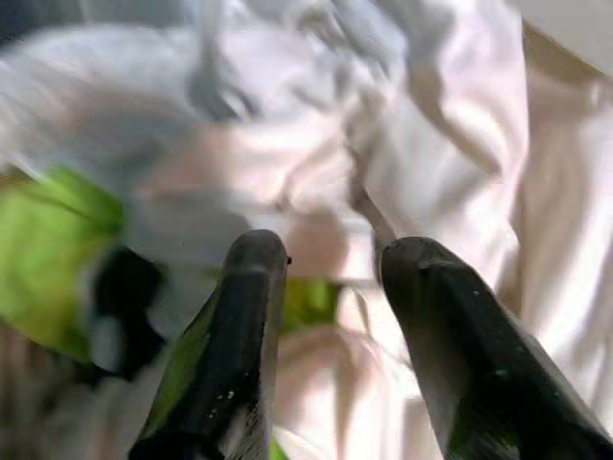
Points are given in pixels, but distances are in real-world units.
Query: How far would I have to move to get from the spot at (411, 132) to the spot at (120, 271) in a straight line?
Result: about 13.4 centimeters
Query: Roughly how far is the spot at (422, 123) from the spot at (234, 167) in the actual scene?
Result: about 7.6 centimeters
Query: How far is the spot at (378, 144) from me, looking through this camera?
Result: about 15.6 centimeters
